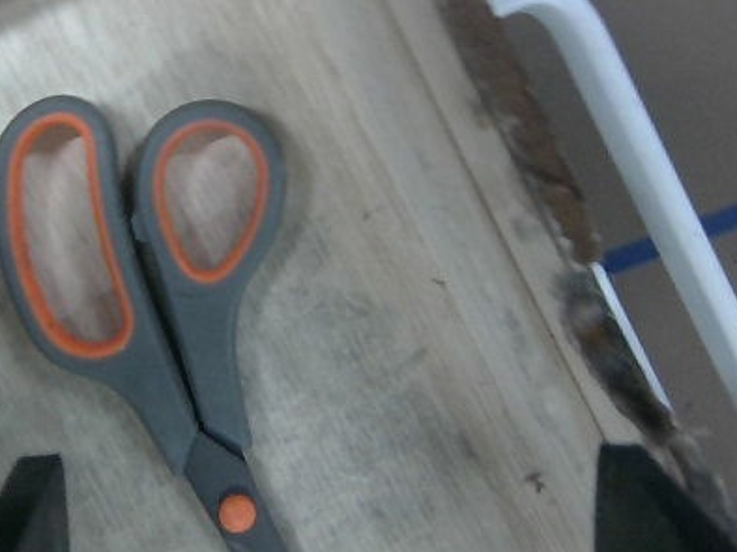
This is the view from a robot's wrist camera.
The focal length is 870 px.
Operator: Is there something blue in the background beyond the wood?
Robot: Yes, a blue strip shows on the right, beyond the edge of the wood.
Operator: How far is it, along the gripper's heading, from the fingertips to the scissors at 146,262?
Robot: approximately 7.5 cm
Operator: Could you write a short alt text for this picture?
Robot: A pair of grey and orange scissors lies on a worn wooden surface with a rough bark-like edge.
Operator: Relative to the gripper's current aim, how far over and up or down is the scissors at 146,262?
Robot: left by 4.3 cm, then up by 2.0 cm
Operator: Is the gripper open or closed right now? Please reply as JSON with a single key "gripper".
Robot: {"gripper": "open"}
